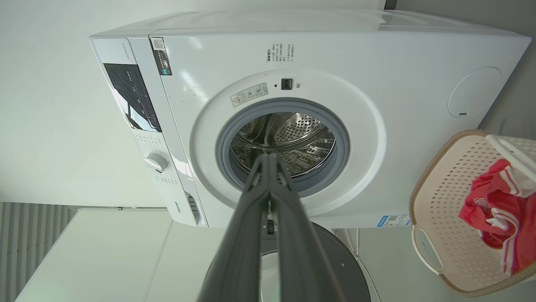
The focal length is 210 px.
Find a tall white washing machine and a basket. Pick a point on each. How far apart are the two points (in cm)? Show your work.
Tall white washing machine: pixel (343, 89), depth ≈ 42.4 cm
Basket: pixel (454, 254), depth ≈ 44.8 cm
Offset in the image plane ≈ 45.4 cm
Depth offset = 44.8 − 42.4 = 2.4 cm
Straight-line distance = √(offset in the image plane² + depth offset²) = √(45.4² + 2.4²) = 45.5 cm
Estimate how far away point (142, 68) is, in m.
0.387
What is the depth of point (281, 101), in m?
0.447
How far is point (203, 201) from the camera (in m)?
0.634
